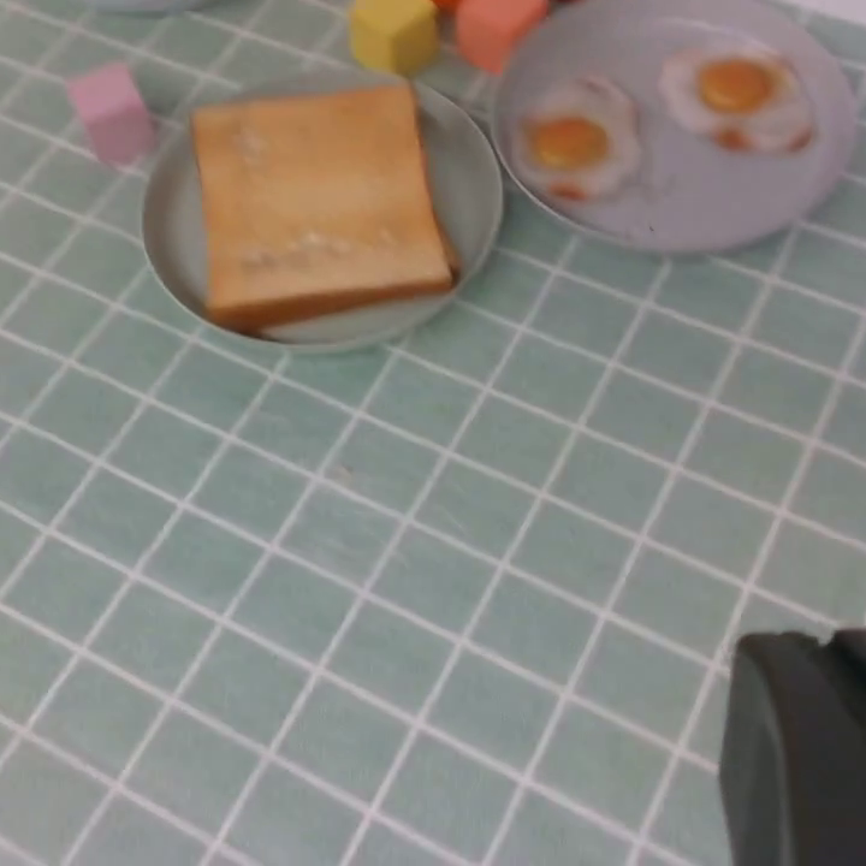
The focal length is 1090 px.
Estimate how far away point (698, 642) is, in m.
0.456
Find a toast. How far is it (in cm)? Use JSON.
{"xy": [326, 244], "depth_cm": 52.6}
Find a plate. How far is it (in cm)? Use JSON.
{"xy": [706, 200], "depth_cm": 56.5}
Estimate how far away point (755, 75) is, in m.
0.595
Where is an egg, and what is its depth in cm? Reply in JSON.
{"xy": [733, 94], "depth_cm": 59.0}
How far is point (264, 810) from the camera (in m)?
0.442
